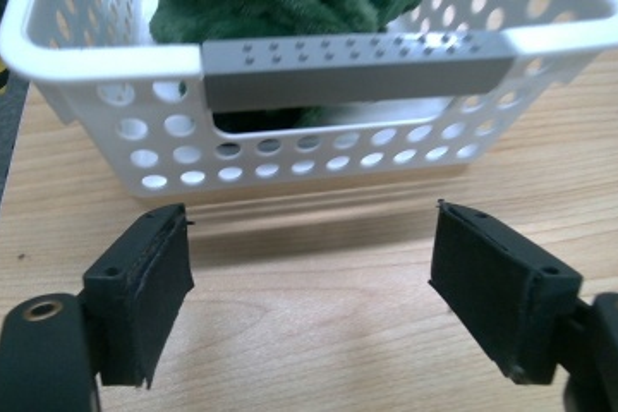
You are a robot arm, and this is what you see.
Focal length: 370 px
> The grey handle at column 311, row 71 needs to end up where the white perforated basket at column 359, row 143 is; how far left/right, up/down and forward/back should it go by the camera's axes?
2.3 cm to the right / 0.9 cm down / 4.8 cm forward
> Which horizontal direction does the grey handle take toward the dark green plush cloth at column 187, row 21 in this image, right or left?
left
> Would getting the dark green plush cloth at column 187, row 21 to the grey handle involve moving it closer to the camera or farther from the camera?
closer
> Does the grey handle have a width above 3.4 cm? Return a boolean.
false
